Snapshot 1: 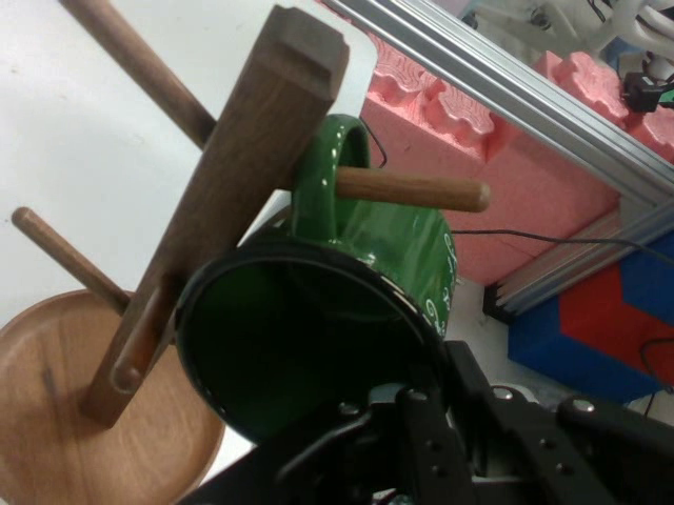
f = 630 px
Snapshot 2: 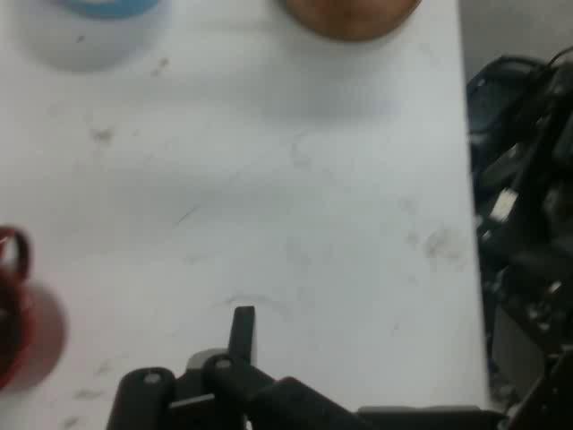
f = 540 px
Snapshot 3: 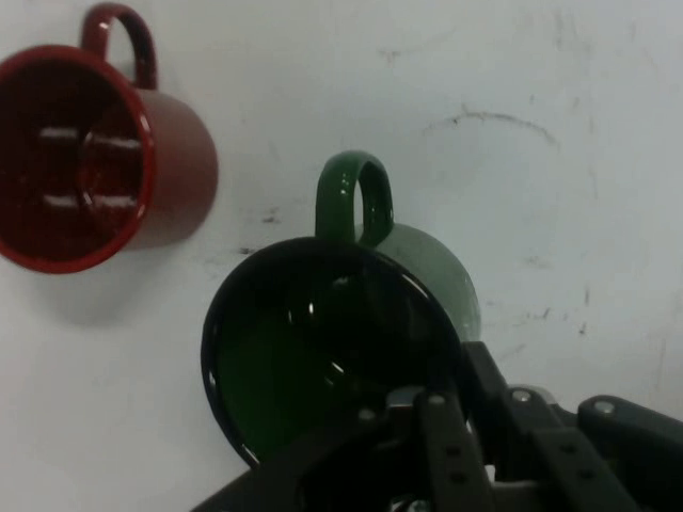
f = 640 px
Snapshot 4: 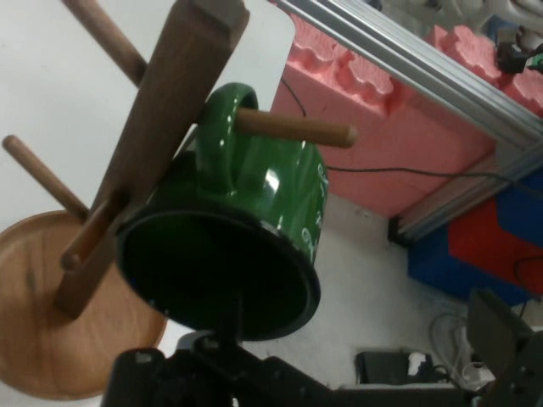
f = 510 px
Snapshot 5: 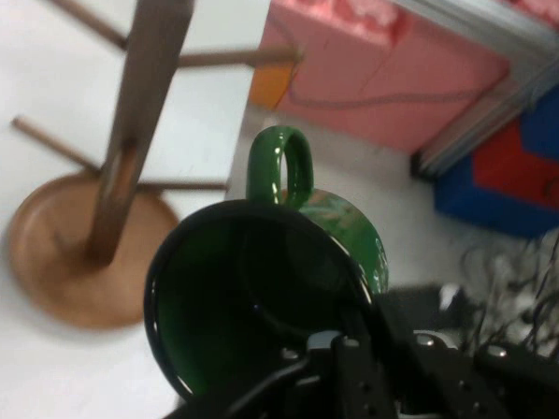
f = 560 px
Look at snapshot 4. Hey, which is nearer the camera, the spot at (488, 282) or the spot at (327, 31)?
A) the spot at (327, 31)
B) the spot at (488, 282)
A
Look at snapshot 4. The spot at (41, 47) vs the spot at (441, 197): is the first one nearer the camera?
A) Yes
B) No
A
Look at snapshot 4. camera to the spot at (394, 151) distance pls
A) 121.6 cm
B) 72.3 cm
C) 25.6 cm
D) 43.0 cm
A
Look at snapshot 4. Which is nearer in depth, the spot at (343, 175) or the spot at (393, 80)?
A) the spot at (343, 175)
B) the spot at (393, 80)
B
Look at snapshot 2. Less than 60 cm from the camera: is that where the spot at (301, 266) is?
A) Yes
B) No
A
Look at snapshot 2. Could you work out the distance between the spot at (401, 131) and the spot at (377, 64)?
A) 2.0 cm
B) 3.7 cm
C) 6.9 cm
C
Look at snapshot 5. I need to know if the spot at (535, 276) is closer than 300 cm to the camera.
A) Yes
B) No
A
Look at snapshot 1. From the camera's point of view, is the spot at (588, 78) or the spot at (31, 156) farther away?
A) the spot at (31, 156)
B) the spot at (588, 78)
B
